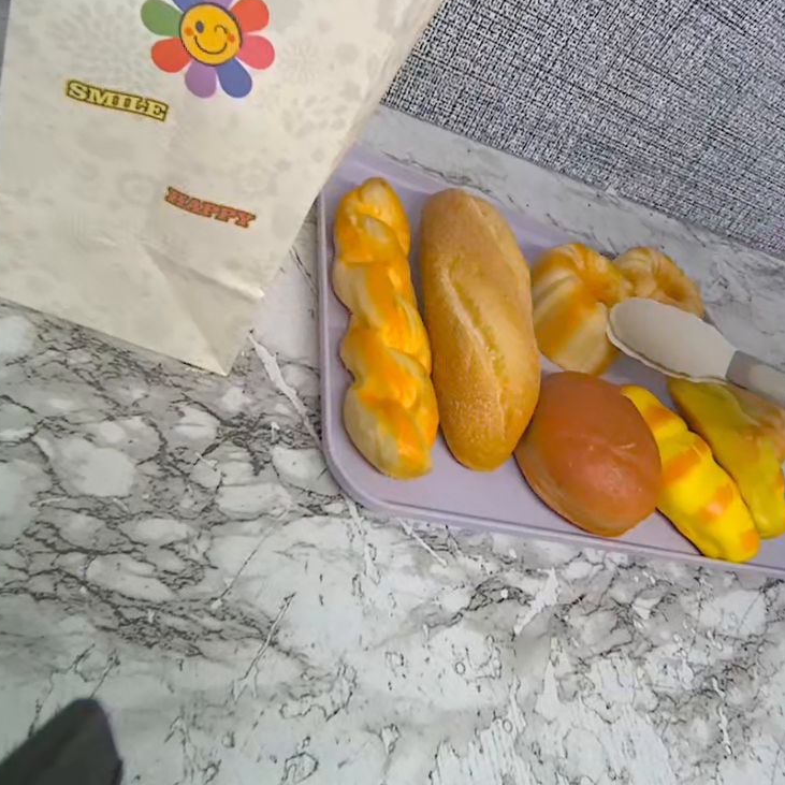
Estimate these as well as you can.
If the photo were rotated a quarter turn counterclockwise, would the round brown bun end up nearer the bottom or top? top
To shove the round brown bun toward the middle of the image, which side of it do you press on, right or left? right
